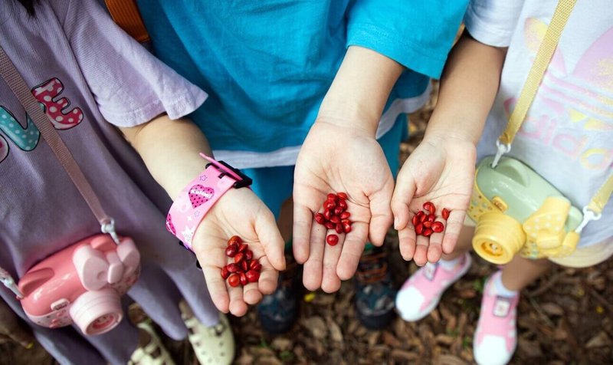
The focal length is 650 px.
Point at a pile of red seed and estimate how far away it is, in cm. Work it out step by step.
Pixel: (335, 216)
Opposite edges: (333, 245), (336, 194)
Size in the image = √((336 − 333)² + (245 − 194)²) = 51 px
Actual size ≈ 4.6 cm
Distance from the camera = focal length × actual size ÷ size in the image = 650 × 4.6 ÷ 51 = 58.6 cm
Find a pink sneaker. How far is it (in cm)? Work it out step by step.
Pixel: (427, 288)
Opposite edges: (398, 313), (470, 254)
Size in the image = √((470 − 398)² + (313 − 254)²) = 93 px
Actual size ≈ 12.3 cm
Distance from the camera = focal length × actual size ÷ size in the image = 650 × 12.3 ÷ 93 = 86.0 cm
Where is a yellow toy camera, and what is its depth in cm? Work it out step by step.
Pixel: (520, 213)
Opposite edges: (474, 184), (574, 250)
Size in the image = √((574 − 474)² + (250 − 184)²) = 120 px
Actual size ≈ 11.7 cm
Distance from the camera = focal length × actual size ÷ size in the image = 650 × 11.7 ÷ 120 = 63.4 cm
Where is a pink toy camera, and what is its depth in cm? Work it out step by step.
Pixel: (81, 284)
Opposite edges: (24, 310), (139, 257)
Size in the image = √((139 − 24)² + (310 − 257)²) = 127 px
Actual size ≈ 11.8 cm
Distance from the camera = focal length × actual size ÷ size in the image = 650 × 11.8 ÷ 127 = 60.4 cm
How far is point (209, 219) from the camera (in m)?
0.564
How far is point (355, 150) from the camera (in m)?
0.585
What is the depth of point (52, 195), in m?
0.584
